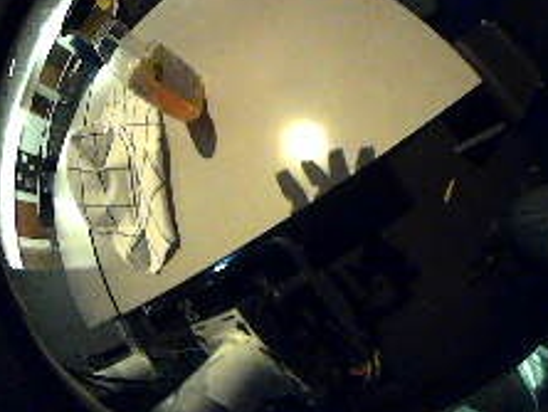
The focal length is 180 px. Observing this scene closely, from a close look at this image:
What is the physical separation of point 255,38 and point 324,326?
85.2 cm

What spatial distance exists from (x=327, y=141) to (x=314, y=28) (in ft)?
0.588

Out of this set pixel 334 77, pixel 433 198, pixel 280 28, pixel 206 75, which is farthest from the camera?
pixel 433 198

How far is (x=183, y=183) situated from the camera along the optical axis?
0.250m

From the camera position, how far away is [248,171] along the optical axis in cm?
21.6

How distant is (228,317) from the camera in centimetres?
28.2

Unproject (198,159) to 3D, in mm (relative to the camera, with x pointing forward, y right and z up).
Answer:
(241, -102, 58)

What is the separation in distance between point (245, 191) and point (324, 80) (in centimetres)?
16.2

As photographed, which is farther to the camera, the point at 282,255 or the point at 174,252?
the point at 282,255

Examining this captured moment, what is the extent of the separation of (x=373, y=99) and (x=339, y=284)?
2.329 feet

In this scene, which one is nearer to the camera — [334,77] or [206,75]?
[334,77]

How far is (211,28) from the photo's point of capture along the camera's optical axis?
0.809 feet

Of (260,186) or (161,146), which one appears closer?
(260,186)

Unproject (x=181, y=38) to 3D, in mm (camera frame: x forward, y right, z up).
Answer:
(274, -223, 322)

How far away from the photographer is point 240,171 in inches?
8.62

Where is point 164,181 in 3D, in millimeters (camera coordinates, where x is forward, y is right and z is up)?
(250, -157, 28)

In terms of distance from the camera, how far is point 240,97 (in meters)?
0.219

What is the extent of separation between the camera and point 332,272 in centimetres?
72.5

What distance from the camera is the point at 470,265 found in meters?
0.403

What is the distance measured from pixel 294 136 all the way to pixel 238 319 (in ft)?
0.903

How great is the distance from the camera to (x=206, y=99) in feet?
0.783

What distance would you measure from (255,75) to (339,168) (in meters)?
0.169

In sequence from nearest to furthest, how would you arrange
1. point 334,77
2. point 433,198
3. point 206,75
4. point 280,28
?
point 334,77, point 280,28, point 206,75, point 433,198
